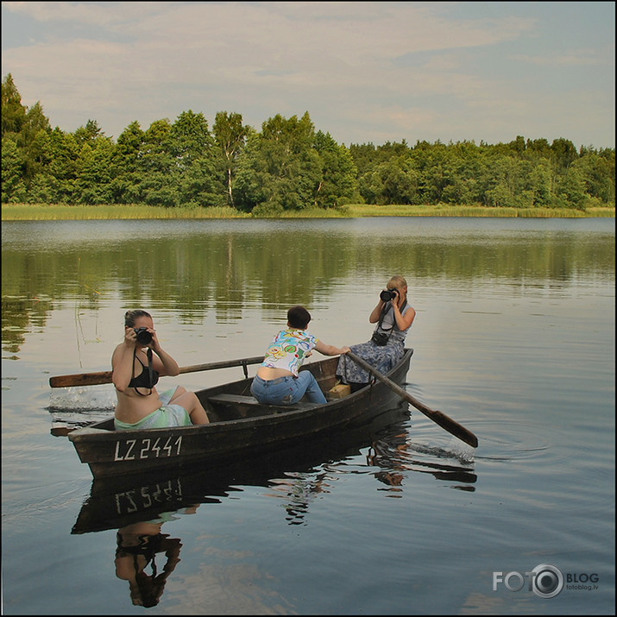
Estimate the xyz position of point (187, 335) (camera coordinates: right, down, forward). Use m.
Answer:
(-2.06, 0.46, 12.64)

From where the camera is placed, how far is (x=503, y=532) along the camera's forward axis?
5.37 m

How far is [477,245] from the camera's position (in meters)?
34.7

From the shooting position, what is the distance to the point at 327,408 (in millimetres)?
7434

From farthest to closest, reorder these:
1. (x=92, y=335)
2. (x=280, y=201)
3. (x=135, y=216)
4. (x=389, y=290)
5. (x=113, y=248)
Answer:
1. (x=280, y=201)
2. (x=135, y=216)
3. (x=113, y=248)
4. (x=92, y=335)
5. (x=389, y=290)

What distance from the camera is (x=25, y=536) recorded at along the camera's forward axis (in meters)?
5.17

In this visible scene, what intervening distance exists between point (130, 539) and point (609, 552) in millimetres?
3311

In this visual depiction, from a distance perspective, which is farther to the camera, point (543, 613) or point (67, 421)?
point (67, 421)

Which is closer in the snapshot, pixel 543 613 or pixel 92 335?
pixel 543 613

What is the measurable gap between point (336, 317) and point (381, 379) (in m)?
6.39

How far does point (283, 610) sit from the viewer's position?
425 centimetres

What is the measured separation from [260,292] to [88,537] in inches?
507

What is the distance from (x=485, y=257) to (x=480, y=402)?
20310 mm

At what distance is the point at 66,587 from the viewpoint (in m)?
4.52

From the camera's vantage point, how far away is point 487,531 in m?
5.40

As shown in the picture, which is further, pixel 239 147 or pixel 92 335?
pixel 239 147

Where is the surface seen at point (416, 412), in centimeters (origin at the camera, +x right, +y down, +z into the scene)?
(129, 123, 884)

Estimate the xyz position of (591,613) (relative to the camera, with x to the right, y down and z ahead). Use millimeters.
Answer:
(1639, 1768, 4297)

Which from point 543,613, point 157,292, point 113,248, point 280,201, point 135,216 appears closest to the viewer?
point 543,613

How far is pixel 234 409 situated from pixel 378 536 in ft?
8.77

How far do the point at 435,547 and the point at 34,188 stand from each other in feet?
216

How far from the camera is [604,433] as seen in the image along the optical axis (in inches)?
302

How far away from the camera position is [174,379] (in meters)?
9.62
